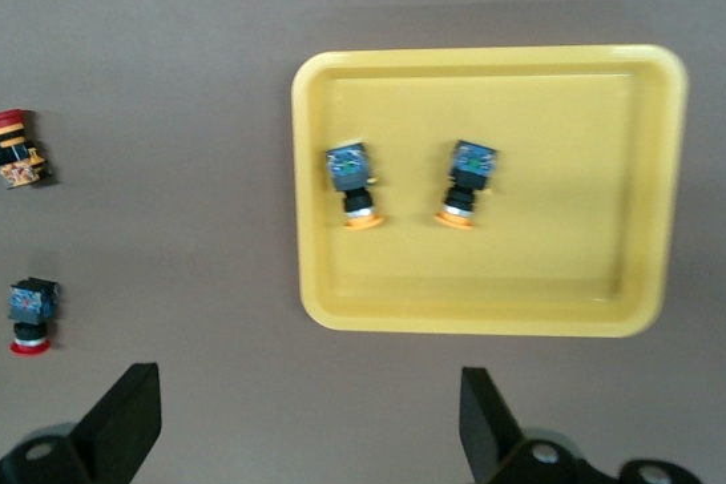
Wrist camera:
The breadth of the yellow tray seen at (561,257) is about 335 millimetres.
